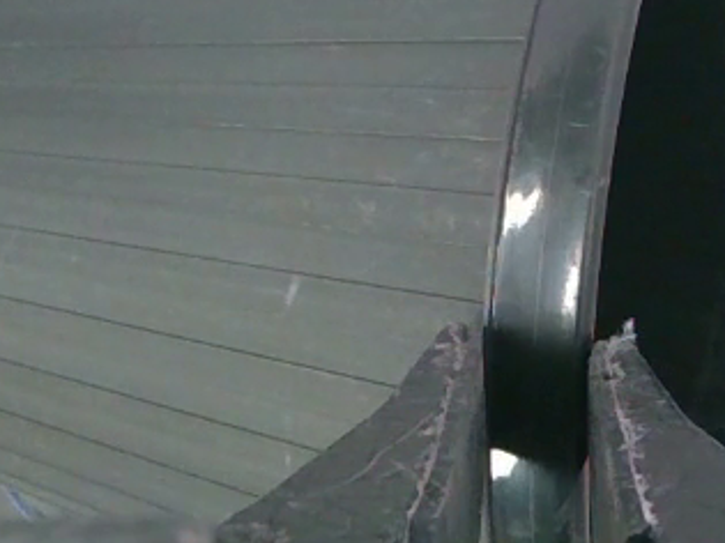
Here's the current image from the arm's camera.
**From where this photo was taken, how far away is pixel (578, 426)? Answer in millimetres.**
129 mm

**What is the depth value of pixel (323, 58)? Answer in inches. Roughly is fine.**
7 in

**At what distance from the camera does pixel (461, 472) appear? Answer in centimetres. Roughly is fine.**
9 cm

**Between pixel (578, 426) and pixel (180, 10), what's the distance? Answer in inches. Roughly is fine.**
5 in

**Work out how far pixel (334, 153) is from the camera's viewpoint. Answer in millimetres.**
164 mm

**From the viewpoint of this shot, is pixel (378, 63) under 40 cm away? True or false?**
true

